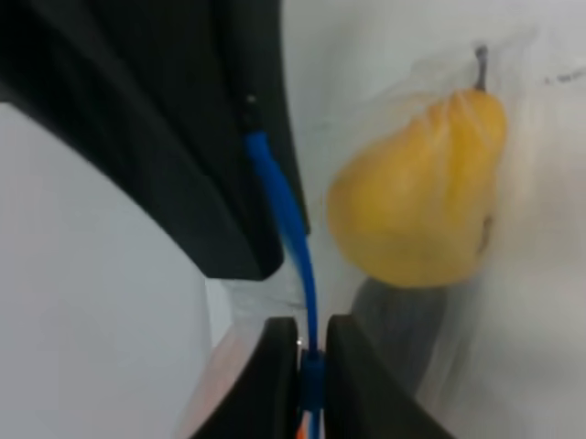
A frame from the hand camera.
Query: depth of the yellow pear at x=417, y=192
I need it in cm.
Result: 18.2
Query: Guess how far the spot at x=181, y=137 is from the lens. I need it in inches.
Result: 3.3
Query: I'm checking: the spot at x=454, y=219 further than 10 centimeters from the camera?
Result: yes
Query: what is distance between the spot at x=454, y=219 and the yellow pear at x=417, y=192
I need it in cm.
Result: 1.8
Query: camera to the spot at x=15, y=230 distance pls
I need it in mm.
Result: 467
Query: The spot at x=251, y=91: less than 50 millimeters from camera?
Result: no
